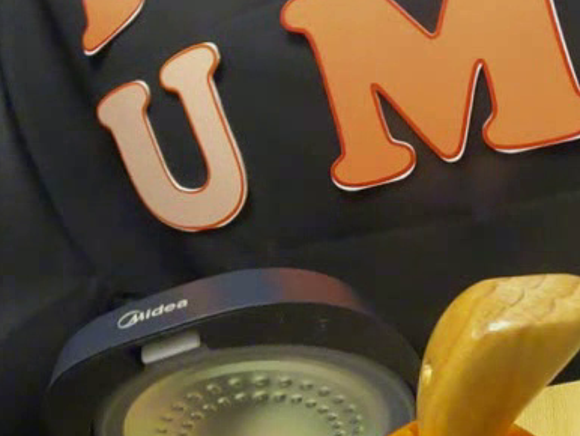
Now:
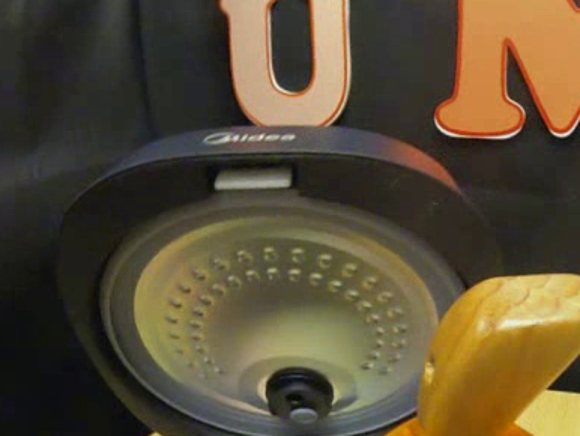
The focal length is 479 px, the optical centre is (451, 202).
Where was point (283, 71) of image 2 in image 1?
[179, 171]
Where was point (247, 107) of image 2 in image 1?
[160, 214]
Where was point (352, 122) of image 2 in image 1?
[256, 207]
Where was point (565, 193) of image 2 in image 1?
[477, 210]
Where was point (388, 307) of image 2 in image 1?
[331, 397]
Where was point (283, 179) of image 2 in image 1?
[193, 341]
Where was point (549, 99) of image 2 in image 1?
[431, 129]
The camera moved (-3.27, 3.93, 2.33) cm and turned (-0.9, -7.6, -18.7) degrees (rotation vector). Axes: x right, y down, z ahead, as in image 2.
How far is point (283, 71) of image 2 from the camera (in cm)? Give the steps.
In image 1: (179, 171)
Lens distortion: too large to triangulate
Depth: about 73.8 cm
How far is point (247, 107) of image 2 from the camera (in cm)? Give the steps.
In image 1: (160, 214)
Lens distortion: too large to triangulate
Depth: about 77.6 cm
